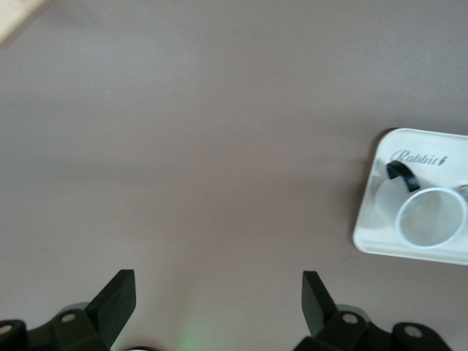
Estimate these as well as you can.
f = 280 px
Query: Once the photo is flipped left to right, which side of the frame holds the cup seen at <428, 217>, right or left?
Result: left
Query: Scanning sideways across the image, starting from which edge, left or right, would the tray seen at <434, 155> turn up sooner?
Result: right
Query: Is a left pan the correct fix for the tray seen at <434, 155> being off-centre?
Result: no
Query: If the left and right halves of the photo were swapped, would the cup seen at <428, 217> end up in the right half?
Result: no
